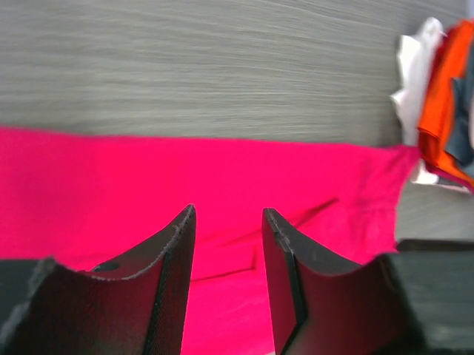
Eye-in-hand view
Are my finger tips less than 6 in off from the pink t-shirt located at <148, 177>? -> Yep.
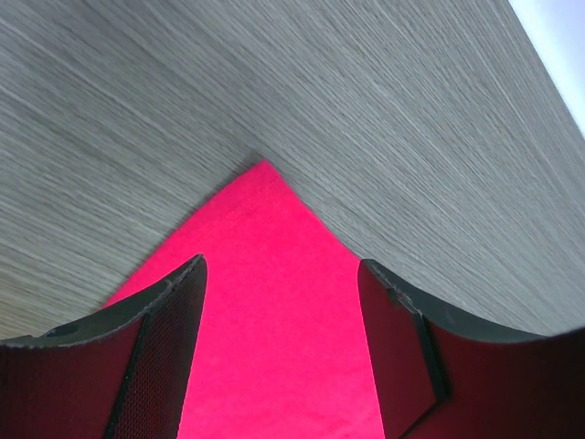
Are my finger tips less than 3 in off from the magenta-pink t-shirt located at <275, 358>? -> Nope.
